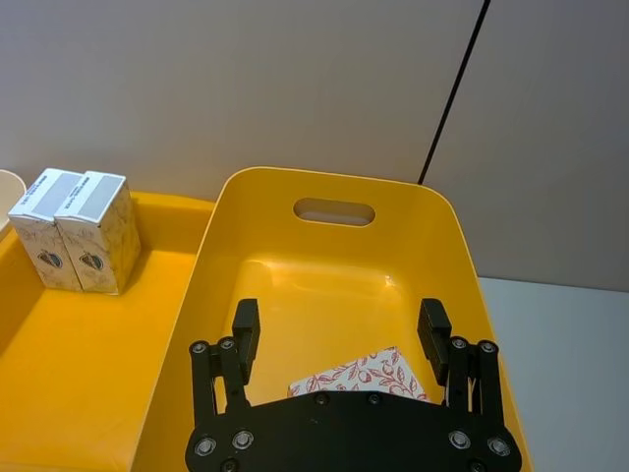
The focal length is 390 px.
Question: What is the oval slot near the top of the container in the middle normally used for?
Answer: Carrying it by hand

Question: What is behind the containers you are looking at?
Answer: A plain pale wall or panel

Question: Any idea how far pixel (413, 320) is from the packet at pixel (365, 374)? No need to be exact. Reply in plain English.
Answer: Around 10 cm, point to point.

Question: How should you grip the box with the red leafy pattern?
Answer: Close your fingers gently on its sides so that the box doesn't get crushed.

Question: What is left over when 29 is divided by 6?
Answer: The remainder is 5, since 6 times 4 is 24.

